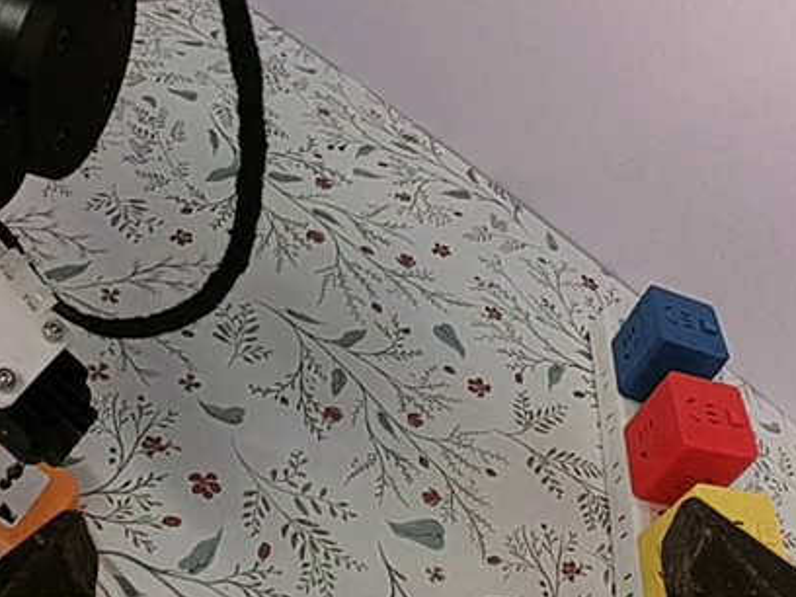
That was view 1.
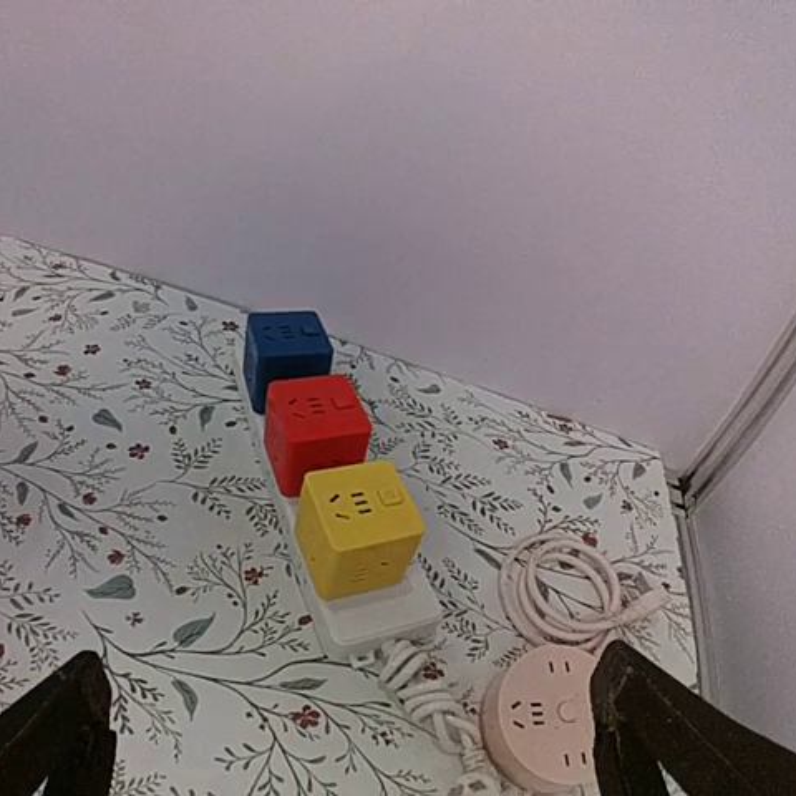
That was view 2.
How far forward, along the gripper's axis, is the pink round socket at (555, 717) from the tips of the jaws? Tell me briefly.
About 12.4 cm along the axis.
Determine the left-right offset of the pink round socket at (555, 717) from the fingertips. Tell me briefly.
Looks like 13.2 cm to the right.
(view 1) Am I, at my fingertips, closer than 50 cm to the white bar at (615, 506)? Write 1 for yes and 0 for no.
1
